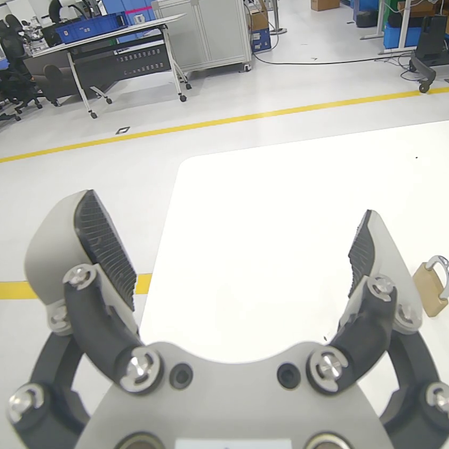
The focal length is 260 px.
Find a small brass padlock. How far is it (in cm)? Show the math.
Pixel: (434, 287)
Edge pixels: (428, 261), (445, 307)
Apparent size = sqrt((445 - 428)**2 + (307 - 261)**2) = 49 px
Real size ~ 4.7 cm
Depth = focal length * real size / apparent size = 260 * 4.7 / 49 = 24.9 cm
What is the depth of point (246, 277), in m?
0.315
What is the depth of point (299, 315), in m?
0.273
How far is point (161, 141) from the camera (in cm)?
213.5
